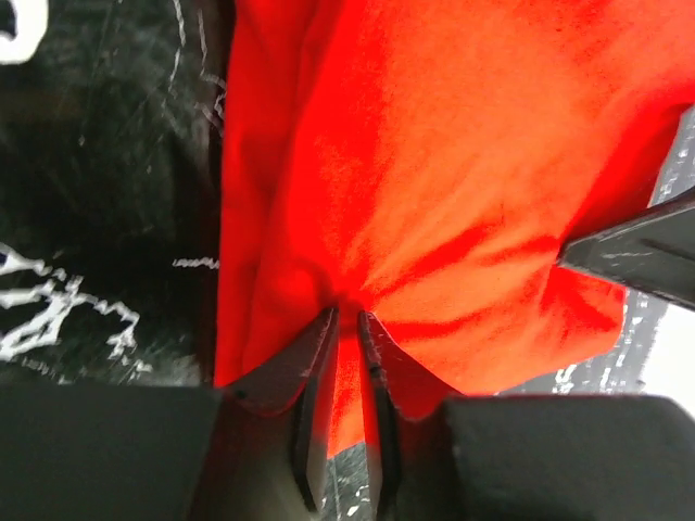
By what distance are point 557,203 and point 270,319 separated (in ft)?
0.51

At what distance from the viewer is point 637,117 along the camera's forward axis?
207 mm

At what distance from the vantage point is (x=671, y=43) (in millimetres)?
191

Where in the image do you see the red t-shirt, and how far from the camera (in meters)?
[434, 163], 0.148 meters

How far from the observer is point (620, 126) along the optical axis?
0.669 feet

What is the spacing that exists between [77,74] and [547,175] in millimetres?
181

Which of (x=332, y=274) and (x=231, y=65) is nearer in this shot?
(x=231, y=65)

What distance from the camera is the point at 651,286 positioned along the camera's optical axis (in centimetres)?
20.6

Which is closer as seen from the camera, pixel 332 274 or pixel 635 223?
pixel 332 274

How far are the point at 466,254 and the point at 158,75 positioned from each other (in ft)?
0.42

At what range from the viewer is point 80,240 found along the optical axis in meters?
0.10

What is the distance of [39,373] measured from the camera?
10.3 centimetres

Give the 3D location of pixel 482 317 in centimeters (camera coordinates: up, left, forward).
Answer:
(-2.5, -6.2, 19.7)

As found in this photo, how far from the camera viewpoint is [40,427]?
3.2cm

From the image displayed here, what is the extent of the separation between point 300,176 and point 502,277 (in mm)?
119

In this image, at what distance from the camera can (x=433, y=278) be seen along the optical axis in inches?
6.65

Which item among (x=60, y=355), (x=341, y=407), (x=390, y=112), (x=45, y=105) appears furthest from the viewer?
(x=341, y=407)

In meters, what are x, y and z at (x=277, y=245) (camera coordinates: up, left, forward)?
(0.005, 0.020, 0.119)
